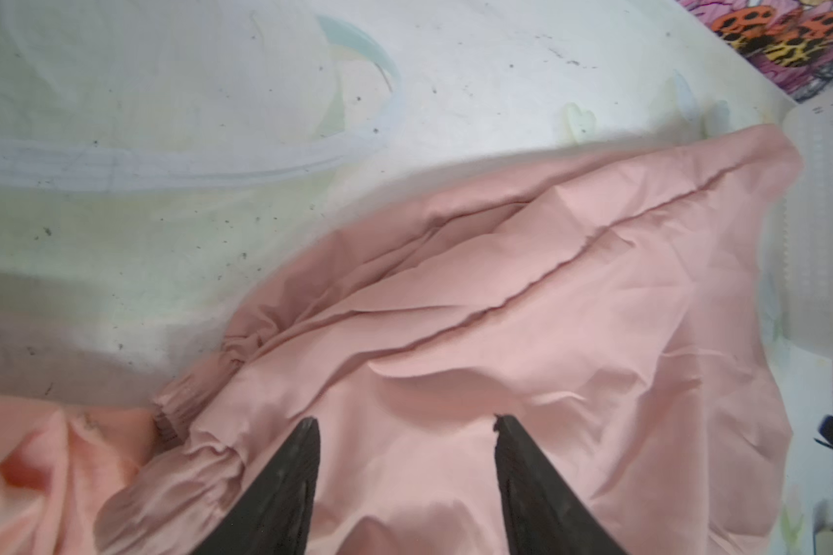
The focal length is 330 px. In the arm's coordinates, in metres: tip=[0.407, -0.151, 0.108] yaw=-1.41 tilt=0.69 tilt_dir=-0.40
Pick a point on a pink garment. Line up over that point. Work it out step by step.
Pink garment: pixel (40, 458)
Spot straight below the gripper: (353, 384)
Offset right in the picture ≈ -0.105 m
Offset up in the picture ≈ -0.011 m
Picture right, in the arm's axes = (cos(yaw), sin(yaw)) = (cos(-1.41), sin(-1.41)) = (0.160, -0.987)
Picture up, in the arm's axes = (-sin(yaw), cos(yaw)) = (0.987, 0.160)
Move = offset right × picture right + offset up × picture up = -0.105 × (0.160, -0.987) + (-0.011) × (0.987, 0.160) = (-0.028, 0.102) m
Target = tip + move = (0.407, -0.151) + (-0.028, 0.102) = (0.379, -0.049) m
Length of the move = √((-0.028)² + 0.102²) = 0.106 m
Lined up before the move (within 0.02 m)? 0.106 ≥ 0.02, so no
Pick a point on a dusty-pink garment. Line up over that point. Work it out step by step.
Dusty-pink garment: pixel (547, 294)
Spot straight below the gripper: (353, 384)
Offset right in the picture ≈ 0.117 m
Offset up in the picture ≈ 0.037 m
Picture right, in the arm's axes = (cos(yaw), sin(yaw)) = (cos(-1.41), sin(-1.41)) = (0.160, -0.987)
Picture up, in the arm's axes = (-sin(yaw), cos(yaw)) = (0.987, 0.160)
Move = offset right × picture right + offset up × picture up = 0.117 × (0.160, -0.987) + 0.037 × (0.987, 0.160) = (0.055, -0.110) m
Target = tip + move = (0.407, -0.151) + (0.055, -0.110) = (0.462, -0.261) m
Length of the move = √(0.055² + (-0.110)²) = 0.123 m
Lined up before the move (within 0.02 m)? 0.123 ≥ 0.02, so no
